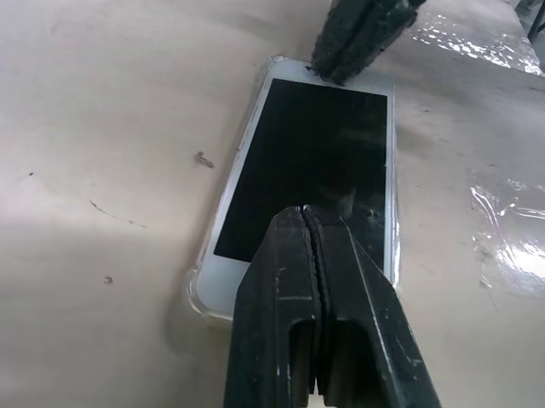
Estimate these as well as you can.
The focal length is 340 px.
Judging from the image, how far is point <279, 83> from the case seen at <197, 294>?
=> ~9.8 cm
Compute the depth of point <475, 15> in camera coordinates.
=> ~23.4 cm
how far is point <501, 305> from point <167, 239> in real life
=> ~10.9 cm
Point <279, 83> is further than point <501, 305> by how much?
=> ~4.0 cm
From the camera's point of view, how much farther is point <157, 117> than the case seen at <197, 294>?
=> ~3.6 cm
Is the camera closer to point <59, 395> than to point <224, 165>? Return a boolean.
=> True
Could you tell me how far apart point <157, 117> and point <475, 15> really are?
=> ~23.7 cm
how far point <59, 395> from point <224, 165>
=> ~8.0 cm
